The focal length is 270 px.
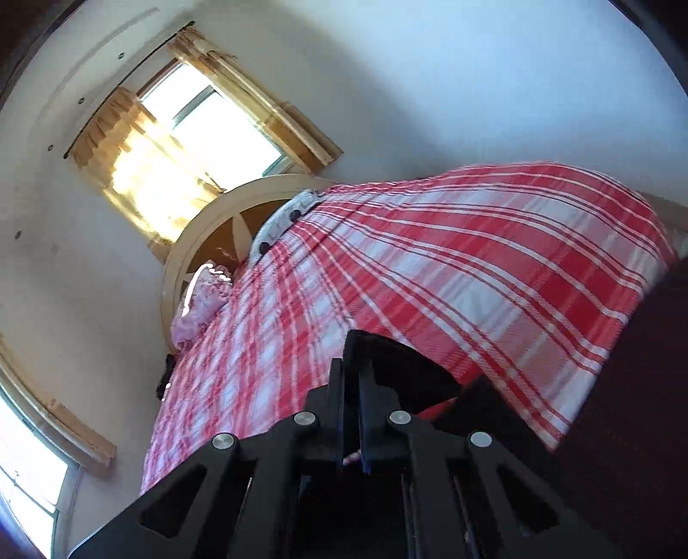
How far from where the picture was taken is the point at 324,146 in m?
1.610

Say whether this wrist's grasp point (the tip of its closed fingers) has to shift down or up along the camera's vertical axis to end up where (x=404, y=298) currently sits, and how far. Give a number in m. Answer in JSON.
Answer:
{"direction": "up", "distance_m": 0.034}

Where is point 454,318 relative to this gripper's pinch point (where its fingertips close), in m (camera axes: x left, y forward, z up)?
(-0.105, 0.117, 0.015)

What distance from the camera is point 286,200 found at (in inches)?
68.09

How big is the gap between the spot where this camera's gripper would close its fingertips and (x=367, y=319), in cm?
23.2

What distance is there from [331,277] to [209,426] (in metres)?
0.496

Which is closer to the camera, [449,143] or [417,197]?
[417,197]

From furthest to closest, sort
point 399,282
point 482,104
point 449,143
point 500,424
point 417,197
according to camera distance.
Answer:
point 449,143, point 482,104, point 417,197, point 399,282, point 500,424

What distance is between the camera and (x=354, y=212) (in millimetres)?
872

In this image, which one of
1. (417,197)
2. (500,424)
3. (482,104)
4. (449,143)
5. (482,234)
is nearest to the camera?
(500,424)

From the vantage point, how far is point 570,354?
0.160 m

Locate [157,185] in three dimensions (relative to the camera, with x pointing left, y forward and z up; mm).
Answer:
(1349, 1401, 790)

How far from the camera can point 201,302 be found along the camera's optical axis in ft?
4.369

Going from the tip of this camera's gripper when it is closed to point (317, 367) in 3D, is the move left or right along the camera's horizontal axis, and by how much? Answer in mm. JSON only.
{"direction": "left", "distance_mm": 44}

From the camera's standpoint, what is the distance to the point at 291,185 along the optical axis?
66.71 inches

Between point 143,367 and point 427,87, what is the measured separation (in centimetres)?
290.2

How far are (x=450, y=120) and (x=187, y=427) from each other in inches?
73.71

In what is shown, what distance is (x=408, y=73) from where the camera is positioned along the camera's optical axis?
1077 millimetres

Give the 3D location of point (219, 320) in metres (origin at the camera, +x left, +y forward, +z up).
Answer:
(0.646, 1.223, -0.119)

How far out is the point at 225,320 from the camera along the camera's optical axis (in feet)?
3.647

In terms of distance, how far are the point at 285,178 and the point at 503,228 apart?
1691 millimetres

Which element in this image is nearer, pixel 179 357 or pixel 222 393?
pixel 222 393

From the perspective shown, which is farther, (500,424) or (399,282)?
(399,282)

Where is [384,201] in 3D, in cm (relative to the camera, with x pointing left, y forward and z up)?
(-11.2, 74.9, 28.2)

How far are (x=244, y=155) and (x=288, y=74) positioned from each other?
0.723m

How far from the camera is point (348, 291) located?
509 mm

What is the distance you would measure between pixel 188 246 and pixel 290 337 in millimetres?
1521
